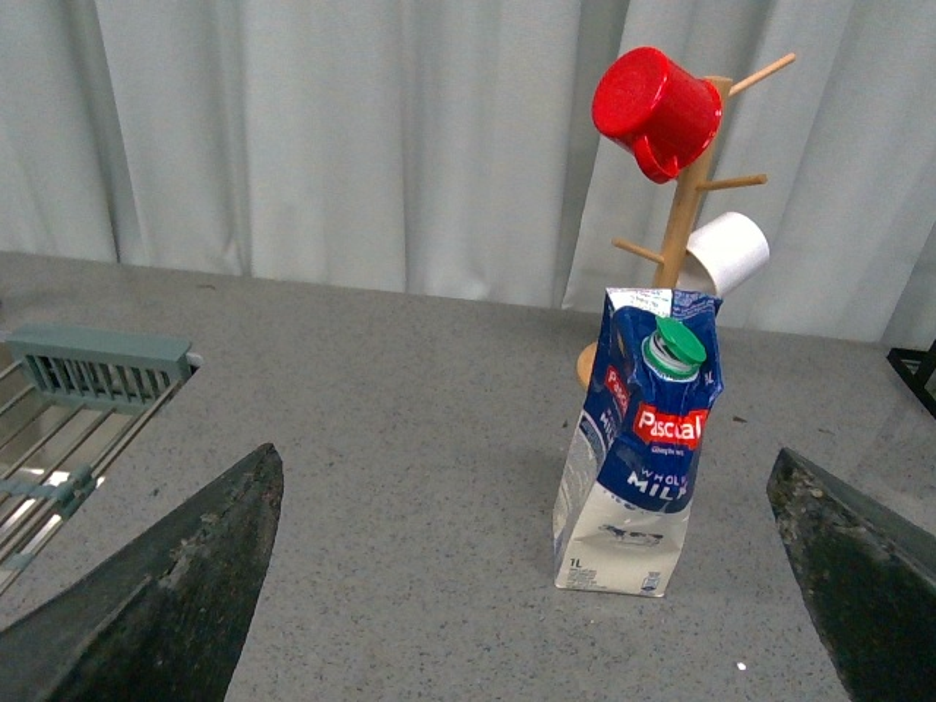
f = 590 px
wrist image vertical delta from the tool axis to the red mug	Up 0.6 inches.
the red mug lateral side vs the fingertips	Right.
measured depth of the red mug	15.8 inches.
